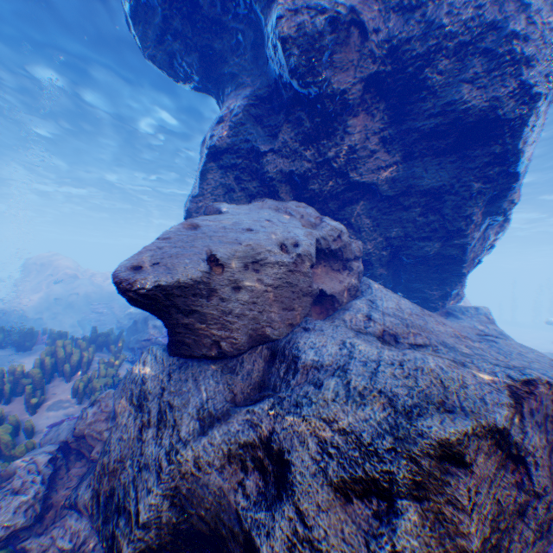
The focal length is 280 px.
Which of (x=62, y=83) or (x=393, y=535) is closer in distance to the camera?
(x=393, y=535)

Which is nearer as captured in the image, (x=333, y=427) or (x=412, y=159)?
(x=333, y=427)

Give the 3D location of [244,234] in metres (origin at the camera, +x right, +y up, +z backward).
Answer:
(-0.42, 0.54, -3.54)

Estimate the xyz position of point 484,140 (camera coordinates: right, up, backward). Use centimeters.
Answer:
(325, 213, -433)

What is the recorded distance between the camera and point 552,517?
2.02 metres

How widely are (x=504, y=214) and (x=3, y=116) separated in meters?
23.7

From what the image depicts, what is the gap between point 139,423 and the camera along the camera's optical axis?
2697mm

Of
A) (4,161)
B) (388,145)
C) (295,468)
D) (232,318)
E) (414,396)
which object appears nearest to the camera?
(295,468)

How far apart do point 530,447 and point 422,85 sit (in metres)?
4.83

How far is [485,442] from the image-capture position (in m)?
1.88

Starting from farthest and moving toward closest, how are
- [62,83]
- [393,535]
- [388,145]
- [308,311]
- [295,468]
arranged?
[62,83], [388,145], [308,311], [295,468], [393,535]

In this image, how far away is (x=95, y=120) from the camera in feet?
51.3

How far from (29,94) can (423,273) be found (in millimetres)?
19387

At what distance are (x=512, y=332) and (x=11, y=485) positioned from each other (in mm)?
44222

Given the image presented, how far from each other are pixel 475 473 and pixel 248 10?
22.6 ft

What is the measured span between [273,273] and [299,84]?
10.0 ft

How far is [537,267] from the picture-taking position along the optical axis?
72.2 m

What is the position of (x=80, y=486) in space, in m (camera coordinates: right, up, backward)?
(-2.60, -2.80, -3.68)

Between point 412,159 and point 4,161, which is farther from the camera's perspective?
point 4,161

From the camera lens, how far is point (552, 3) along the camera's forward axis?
3.95 metres

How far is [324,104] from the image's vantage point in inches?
174

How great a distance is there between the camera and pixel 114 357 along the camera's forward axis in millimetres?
7352

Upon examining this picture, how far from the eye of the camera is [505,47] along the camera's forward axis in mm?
3820
